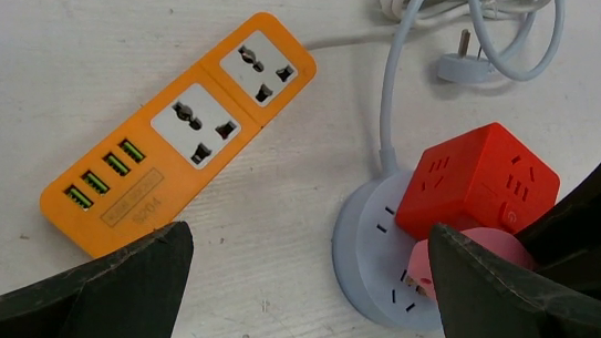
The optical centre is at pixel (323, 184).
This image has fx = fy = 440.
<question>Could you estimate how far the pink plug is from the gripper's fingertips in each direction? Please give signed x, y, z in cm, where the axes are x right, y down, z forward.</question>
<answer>(5.3, 2.5, 6.6)</answer>
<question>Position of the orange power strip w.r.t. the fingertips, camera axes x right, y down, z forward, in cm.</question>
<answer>(-7.8, -2.4, 5.8)</answer>
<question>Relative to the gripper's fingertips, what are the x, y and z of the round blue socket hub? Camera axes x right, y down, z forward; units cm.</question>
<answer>(3.3, 2.0, 10.5)</answer>
